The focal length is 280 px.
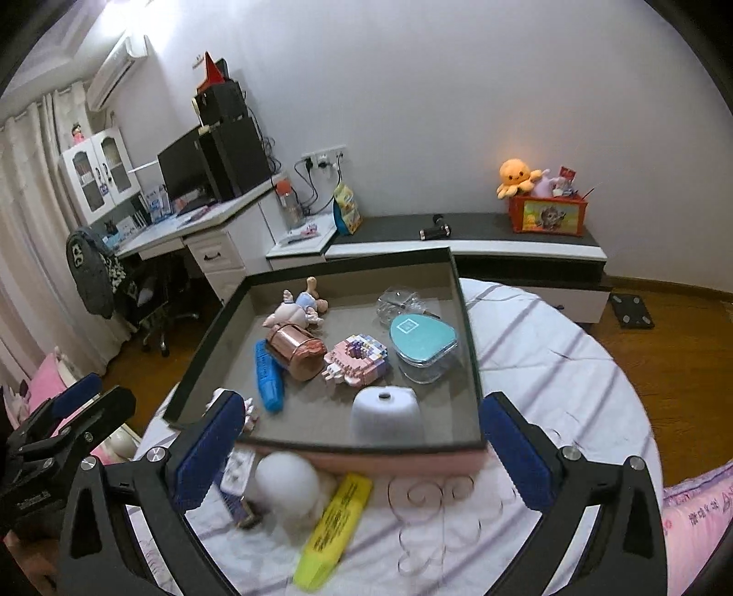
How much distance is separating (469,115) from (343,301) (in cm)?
108.4

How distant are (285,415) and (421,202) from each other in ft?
4.018

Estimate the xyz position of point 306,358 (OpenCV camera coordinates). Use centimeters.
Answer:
(-5.2, 4.2, 26.5)

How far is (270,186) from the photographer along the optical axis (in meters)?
1.237

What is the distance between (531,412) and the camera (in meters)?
0.196

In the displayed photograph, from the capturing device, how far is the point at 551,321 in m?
0.257

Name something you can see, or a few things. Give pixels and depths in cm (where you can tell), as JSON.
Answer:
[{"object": "shiny rose-gold cylinder", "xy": [296, 351], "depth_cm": 25.9}, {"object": "teal rounded-lid clear box", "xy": [424, 337]}, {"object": "yellow highlighter", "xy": [335, 527], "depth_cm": 15.9}]

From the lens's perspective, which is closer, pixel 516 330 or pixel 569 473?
pixel 569 473

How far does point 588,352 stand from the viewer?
215mm

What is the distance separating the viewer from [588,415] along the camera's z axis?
0.171m

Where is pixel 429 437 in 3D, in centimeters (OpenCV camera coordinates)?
(5.4, 9.8, 20.7)

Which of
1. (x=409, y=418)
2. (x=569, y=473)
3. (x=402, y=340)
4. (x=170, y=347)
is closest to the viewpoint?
(x=569, y=473)

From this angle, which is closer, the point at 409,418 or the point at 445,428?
the point at 409,418

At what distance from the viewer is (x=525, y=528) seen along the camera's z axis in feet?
0.422

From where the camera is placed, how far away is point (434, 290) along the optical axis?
332mm

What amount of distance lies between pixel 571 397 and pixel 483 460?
0.366 ft

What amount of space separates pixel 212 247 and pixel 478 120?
1.257 meters

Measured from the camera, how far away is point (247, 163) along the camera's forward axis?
111.3 centimetres
